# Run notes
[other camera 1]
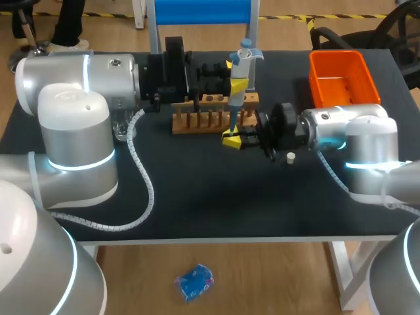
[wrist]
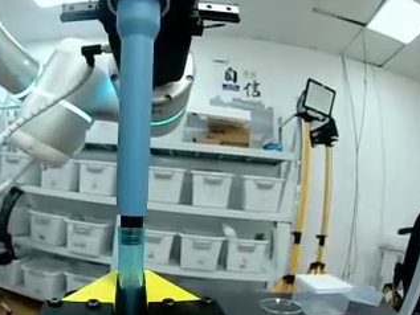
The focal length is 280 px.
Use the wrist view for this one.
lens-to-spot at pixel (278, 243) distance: 7.2 ft
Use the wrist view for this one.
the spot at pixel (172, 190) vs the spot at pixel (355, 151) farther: The spot at pixel (355, 151)
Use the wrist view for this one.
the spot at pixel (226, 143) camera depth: 6.9 ft
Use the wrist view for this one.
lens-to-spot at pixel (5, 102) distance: 6.1 ft
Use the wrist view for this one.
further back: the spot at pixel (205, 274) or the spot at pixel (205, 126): The spot at pixel (205, 126)
